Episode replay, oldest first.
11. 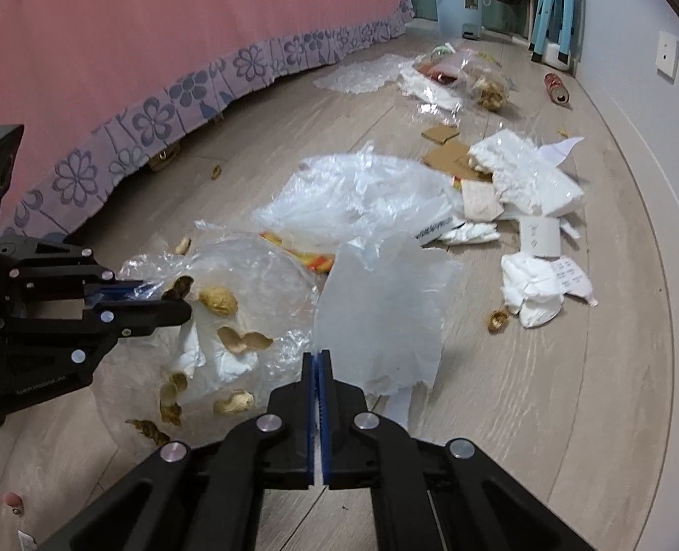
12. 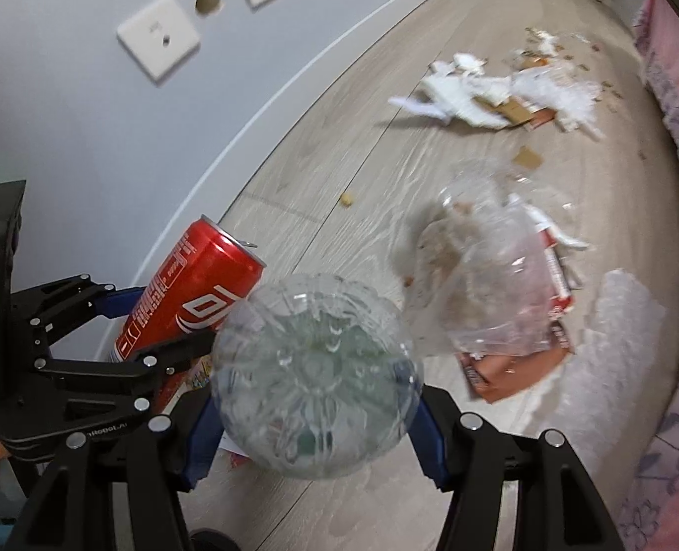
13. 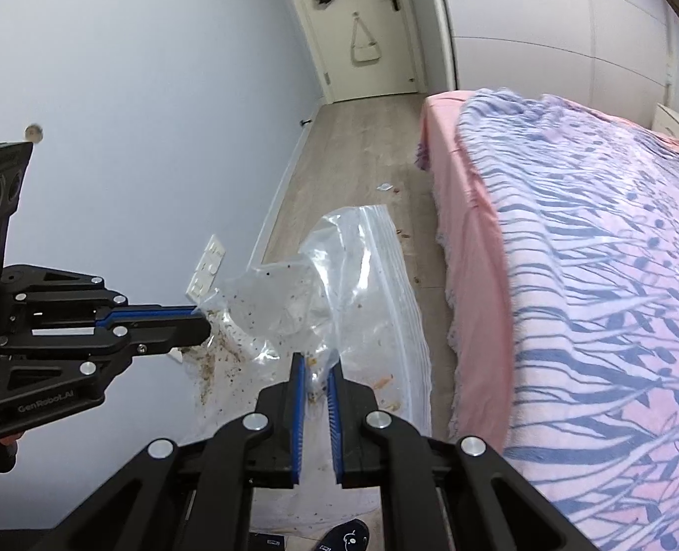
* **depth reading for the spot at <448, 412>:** 770 millimeters
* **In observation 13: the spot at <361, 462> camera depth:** 65 millimeters
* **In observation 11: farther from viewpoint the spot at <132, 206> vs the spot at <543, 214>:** The spot at <132, 206>
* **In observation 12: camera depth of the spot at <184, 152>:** 354 millimeters
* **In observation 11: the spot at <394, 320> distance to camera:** 164 millimeters
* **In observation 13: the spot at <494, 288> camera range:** 460 millimeters
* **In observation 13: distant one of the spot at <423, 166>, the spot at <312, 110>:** The spot at <312, 110>
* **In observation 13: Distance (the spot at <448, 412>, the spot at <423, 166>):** 1011 millimeters
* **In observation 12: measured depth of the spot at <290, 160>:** 480 millimeters
